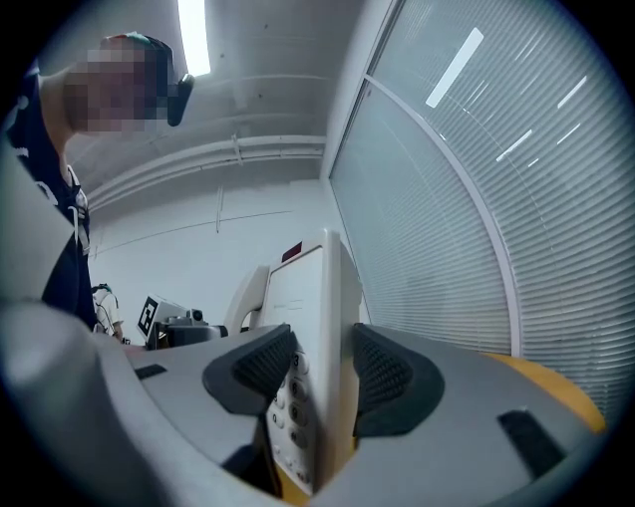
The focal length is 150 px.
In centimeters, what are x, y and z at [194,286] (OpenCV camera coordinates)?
(-126.9, 34.2, 129.9)

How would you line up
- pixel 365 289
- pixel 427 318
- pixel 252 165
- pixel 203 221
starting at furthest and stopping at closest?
pixel 252 165 → pixel 203 221 → pixel 365 289 → pixel 427 318

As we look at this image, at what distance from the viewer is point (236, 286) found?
1370mm

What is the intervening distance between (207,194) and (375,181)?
78.27 inches

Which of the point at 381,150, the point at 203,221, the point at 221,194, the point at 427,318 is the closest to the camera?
the point at 427,318

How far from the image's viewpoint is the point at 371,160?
0.89 m

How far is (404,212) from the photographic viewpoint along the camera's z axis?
0.73 meters

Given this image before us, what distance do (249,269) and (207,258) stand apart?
501 mm

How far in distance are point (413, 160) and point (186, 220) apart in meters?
2.27

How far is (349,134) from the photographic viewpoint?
1045 millimetres

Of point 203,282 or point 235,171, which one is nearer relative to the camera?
point 203,282

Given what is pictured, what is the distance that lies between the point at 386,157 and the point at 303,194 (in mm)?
1212

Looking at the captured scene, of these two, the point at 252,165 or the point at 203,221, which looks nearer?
the point at 203,221

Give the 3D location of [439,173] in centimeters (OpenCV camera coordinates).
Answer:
(50.9, -33.4, 48.2)

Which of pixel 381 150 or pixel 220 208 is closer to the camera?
pixel 381 150

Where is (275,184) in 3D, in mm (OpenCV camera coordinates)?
(-544, -890, 1815)

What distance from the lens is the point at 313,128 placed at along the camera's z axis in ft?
5.82

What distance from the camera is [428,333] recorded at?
64.9cm

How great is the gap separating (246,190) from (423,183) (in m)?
1.87

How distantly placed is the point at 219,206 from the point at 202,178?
67.5 centimetres

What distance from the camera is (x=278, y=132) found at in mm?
1892

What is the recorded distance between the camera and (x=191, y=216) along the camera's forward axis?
1.53 m

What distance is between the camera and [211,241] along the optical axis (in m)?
1.47
